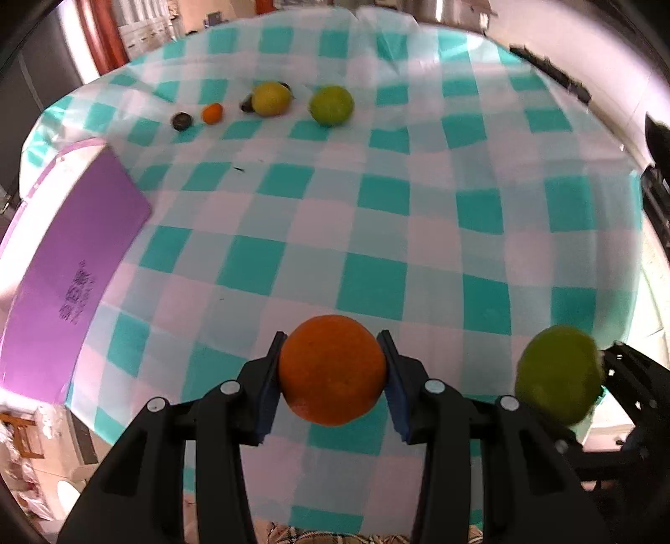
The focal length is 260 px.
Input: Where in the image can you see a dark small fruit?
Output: (181, 121)
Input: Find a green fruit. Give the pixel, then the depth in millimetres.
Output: (330, 105), 294 mm
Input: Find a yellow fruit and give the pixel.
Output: (272, 99)
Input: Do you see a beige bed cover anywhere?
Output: no
